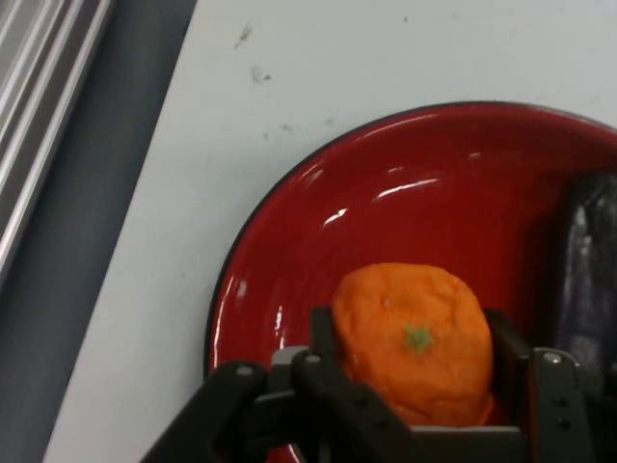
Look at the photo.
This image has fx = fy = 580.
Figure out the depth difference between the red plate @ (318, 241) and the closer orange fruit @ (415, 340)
Around 14.8 cm deeper.
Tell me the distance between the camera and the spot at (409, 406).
Somewhere near 14.5 cm.
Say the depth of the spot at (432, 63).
Its depth is about 34.9 cm.
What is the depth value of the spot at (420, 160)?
Around 30.5 cm.
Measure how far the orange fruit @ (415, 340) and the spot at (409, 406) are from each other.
Best guess: 1.7 cm.
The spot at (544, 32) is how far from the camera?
34.5 cm, roughly.
